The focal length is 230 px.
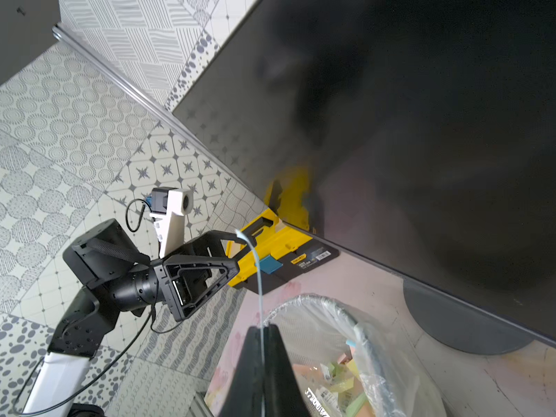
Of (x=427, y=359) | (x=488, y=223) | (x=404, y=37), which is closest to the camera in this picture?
(x=404, y=37)

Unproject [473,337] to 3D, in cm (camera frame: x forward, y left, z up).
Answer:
(41.2, -31.8, -19.7)

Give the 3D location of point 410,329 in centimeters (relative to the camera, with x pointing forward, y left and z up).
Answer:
(48.4, -25.7, -22.1)

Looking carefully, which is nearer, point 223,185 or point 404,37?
point 404,37

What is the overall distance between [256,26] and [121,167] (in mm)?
779

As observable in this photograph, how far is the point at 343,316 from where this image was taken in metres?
0.288

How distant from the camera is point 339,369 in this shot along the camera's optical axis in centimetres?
41.4

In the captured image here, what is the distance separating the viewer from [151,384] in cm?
73.0

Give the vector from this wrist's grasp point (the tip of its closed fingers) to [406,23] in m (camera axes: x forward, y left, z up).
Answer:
(0.012, -0.064, 0.126)

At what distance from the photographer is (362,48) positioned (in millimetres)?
126

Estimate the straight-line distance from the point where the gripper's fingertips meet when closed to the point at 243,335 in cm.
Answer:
80.3

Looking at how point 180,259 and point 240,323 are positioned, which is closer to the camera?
point 180,259

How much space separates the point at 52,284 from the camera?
598mm

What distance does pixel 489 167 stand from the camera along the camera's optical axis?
0.145 meters

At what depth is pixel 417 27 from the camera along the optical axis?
10.7 centimetres

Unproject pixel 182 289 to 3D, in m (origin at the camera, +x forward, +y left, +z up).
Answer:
(0.265, 0.112, -0.087)

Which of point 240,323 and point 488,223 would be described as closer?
point 488,223

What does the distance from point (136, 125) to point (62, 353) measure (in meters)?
0.687

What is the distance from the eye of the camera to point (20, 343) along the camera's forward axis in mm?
550

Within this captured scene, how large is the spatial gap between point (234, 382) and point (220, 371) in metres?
0.889

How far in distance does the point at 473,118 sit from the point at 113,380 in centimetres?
95.5

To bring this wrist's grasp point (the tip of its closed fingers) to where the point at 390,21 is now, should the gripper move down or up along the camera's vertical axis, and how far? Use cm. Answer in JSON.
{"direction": "up", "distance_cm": 12.9}

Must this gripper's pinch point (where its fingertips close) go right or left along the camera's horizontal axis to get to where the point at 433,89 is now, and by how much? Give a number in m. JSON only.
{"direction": "right", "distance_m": 0.087}

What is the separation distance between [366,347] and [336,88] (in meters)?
0.237

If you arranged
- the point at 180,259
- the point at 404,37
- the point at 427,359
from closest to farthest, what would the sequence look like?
the point at 404,37, the point at 180,259, the point at 427,359

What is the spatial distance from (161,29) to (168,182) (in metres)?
0.444

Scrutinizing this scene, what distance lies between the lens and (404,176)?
18.9cm
